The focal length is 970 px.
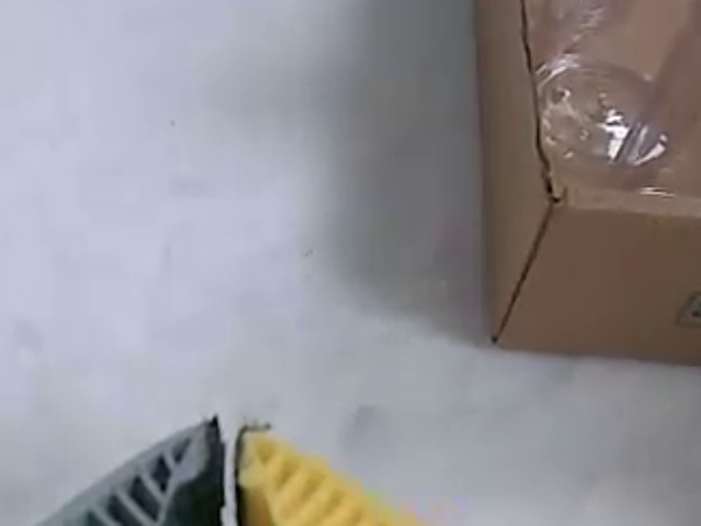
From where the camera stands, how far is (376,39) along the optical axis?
32.7cm

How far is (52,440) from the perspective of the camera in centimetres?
24.5

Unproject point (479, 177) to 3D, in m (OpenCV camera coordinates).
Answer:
(0.039, -0.026, 0.299)

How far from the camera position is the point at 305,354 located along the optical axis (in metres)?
0.263

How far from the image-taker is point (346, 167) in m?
0.297

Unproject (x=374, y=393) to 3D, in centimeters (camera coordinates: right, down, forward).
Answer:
(0.6, 3.5, 25.9)

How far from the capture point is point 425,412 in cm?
25.7

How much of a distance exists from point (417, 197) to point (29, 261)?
0.377ft

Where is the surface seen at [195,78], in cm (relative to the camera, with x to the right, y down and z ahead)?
(-5.0, -6.0, 31.2)

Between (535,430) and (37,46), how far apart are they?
20.0cm

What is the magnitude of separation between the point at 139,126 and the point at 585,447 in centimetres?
16.2

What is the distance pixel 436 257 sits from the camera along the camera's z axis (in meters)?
0.282

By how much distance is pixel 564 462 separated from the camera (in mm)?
253

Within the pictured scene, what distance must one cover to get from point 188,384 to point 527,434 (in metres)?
0.089

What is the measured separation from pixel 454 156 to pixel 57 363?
13.4cm

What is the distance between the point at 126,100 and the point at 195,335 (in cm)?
8.8

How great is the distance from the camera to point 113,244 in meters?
0.277

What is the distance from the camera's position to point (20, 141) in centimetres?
29.5
